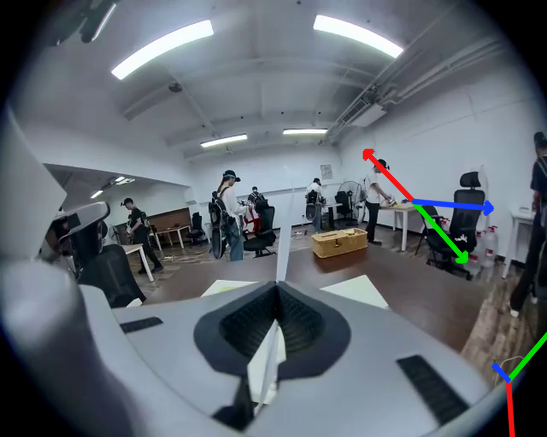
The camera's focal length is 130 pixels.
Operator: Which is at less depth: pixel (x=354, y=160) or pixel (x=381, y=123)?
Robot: pixel (x=381, y=123)
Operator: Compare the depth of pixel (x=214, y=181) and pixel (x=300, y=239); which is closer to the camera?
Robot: pixel (x=300, y=239)
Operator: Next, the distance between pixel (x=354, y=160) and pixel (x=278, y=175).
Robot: ~8.8 feet
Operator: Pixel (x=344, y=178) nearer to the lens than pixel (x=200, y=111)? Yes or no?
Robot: no
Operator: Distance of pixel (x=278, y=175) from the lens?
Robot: ~14.8 feet
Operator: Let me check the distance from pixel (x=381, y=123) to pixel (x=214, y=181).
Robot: ~17.9 feet
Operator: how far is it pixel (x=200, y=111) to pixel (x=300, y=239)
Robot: ~13.0 feet
